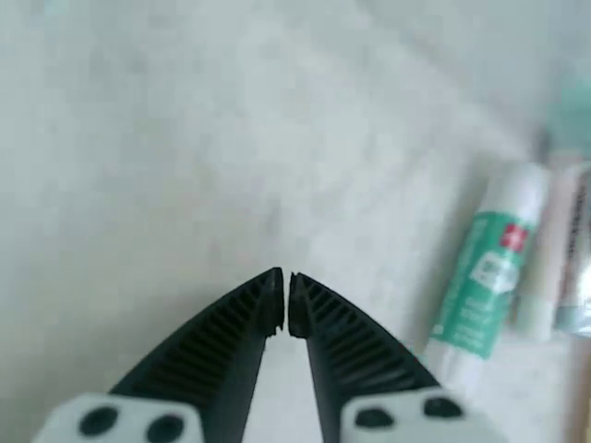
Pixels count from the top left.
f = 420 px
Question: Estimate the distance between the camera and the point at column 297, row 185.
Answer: Along the camera's viewing axis, the point at column 297, row 185 is 15.3 centimeters out.

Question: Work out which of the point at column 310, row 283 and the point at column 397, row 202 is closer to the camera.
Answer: In the comparison between the point at column 310, row 283 and the point at column 397, row 202, the closer to the camera is the point at column 310, row 283.

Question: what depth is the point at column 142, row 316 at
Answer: The point at column 142, row 316 is at a depth of 13.8 centimeters.

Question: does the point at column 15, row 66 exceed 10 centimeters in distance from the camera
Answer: Yes.

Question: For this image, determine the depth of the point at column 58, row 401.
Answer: From the viewpoint of this photo, the point at column 58, row 401 is 13.1 centimeters away.

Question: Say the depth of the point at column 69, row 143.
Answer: The scene depth at the point at column 69, row 143 is 14.7 centimeters.

